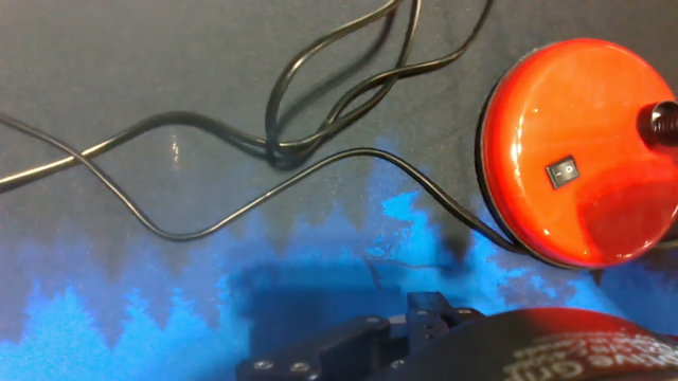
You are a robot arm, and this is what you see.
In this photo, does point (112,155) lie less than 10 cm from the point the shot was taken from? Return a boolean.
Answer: false
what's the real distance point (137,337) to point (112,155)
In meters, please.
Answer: 0.092 m or so.
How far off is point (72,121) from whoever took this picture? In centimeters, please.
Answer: Approximately 23.6 cm.
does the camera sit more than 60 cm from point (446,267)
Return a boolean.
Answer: false
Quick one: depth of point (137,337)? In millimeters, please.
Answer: Roughly 241 mm from the viewpoint.
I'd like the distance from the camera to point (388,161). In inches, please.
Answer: About 11.0 in from the camera.
